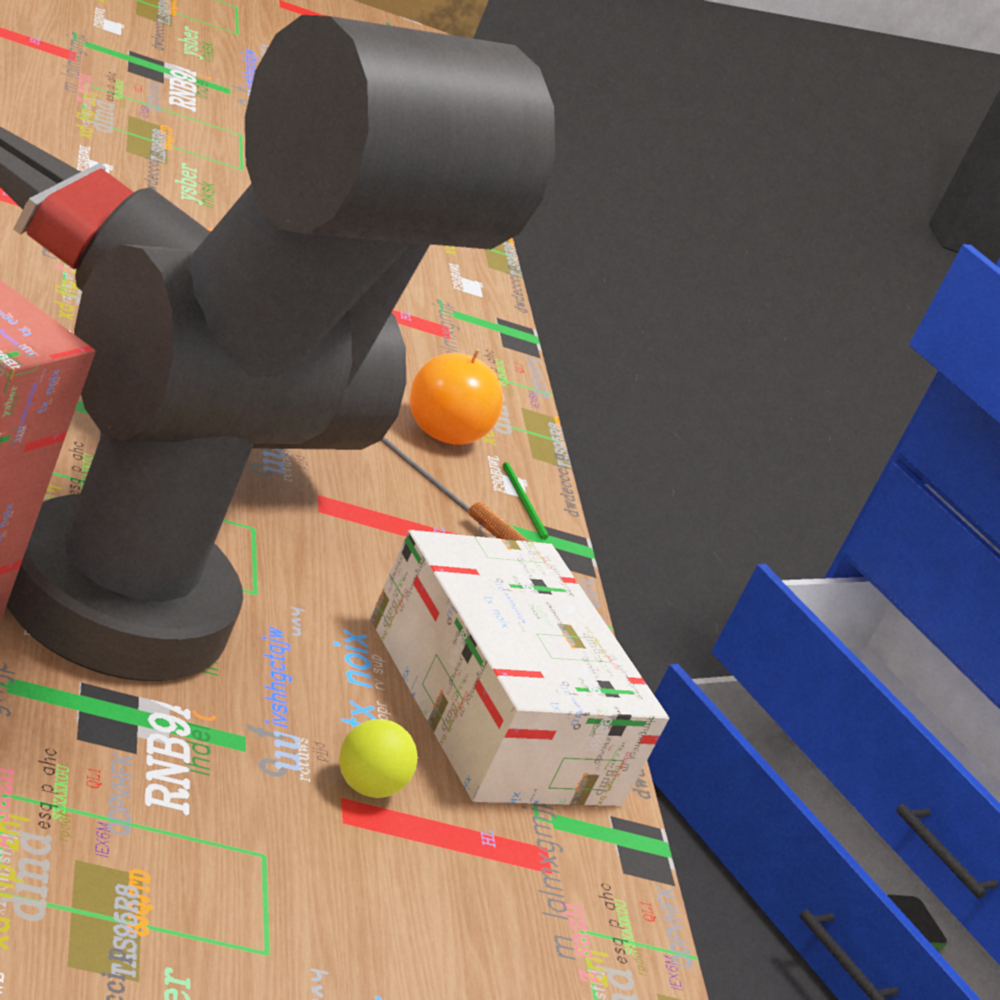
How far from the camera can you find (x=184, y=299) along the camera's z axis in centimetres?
111.7

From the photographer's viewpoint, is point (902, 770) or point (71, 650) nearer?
point (71, 650)

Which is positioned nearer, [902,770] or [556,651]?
[556,651]

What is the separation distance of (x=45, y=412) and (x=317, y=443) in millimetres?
289

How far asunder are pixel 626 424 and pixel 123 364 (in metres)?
2.097

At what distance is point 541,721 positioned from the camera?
3.994 feet

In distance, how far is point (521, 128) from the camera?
104.2 cm

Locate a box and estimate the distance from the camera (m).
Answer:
[516,671], 1.235 m

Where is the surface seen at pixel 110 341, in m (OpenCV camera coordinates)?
(-0.191, -0.078, 1.153)

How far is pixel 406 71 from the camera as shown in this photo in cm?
100.6

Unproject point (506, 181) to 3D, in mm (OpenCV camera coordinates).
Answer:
(3, -142, 1043)

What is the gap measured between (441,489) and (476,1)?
0.917m

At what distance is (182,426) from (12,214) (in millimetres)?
523

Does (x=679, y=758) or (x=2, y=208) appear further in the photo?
(x=679, y=758)

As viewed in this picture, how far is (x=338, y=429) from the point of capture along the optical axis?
1.387 m

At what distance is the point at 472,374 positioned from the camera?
1.538 meters

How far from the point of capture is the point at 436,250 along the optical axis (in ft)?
6.023

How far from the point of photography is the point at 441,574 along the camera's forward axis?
4.229 feet
